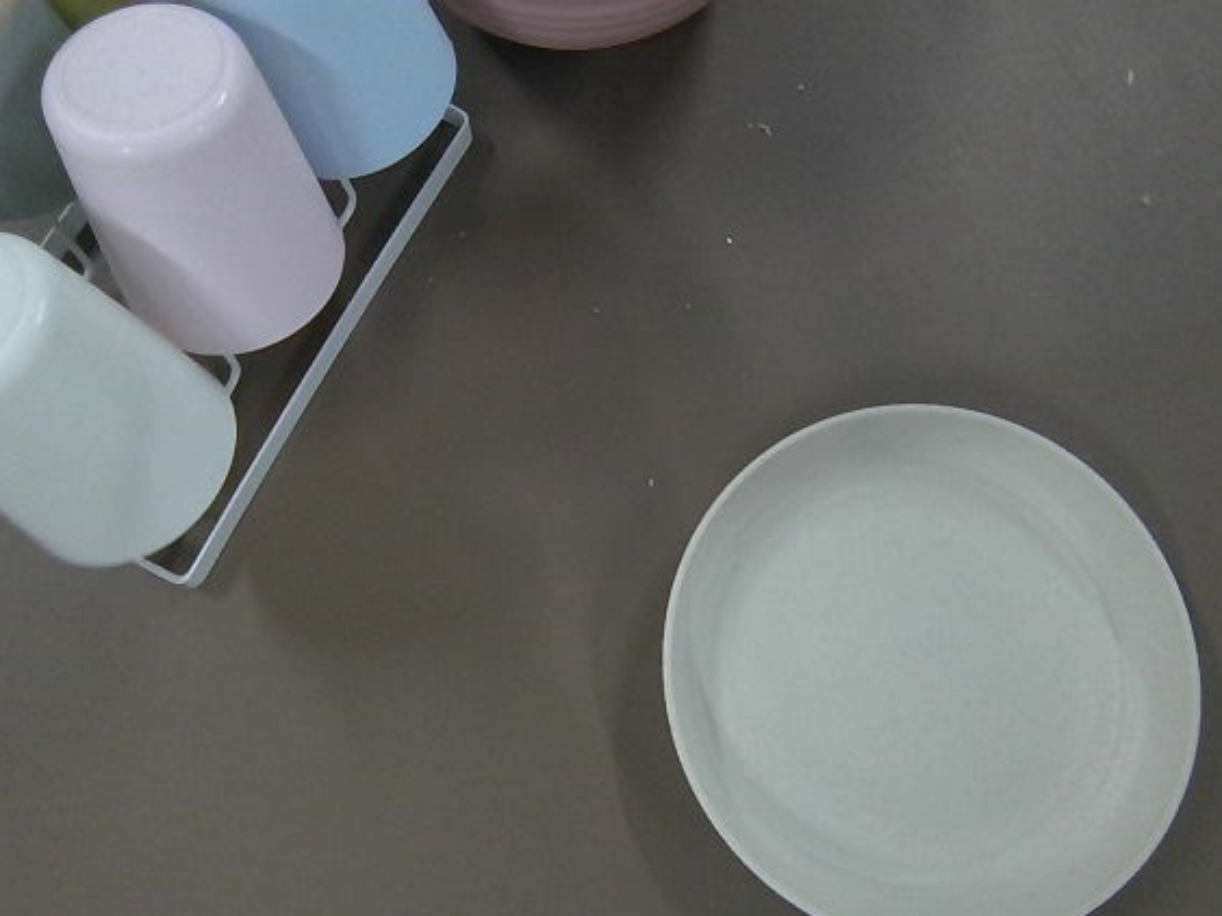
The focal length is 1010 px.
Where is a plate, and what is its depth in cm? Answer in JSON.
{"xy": [932, 673], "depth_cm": 39.4}
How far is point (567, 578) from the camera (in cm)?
40.4
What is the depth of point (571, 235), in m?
0.43
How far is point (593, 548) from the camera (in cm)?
40.6
